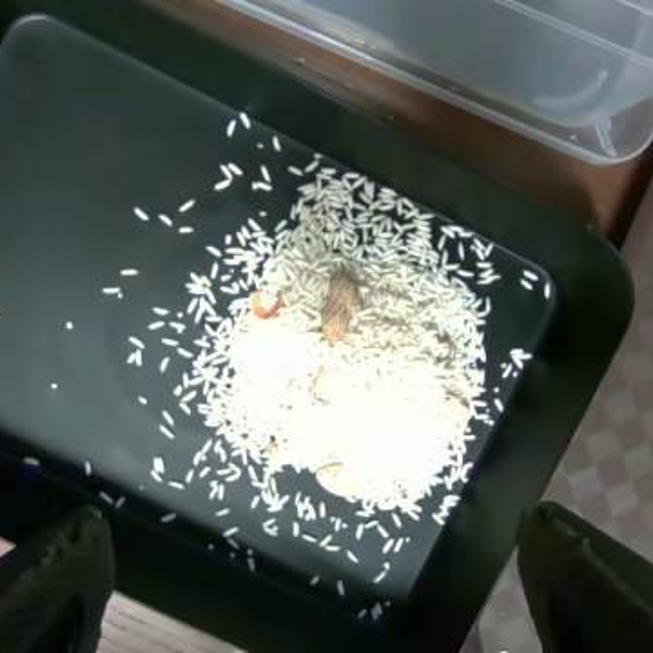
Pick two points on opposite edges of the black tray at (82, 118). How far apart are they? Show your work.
Actual size ≈ 17.5 cm
Opposite edges: (106, 493), (301, 87)
Size in the image = √((301 - 106)² + (493 - 87)²) = 450 px
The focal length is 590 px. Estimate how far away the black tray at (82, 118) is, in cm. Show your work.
Distance = focal length × actual size / size in the image = 590 × 17.5 / 450 = 22.9 cm
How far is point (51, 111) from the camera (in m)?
0.233
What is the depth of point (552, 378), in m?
0.235
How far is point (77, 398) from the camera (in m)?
0.239
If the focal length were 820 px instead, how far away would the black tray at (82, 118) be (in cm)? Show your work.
Distance = focal length × actual size / size in the image = 820 × 17.5 / 450 = 31.9 cm
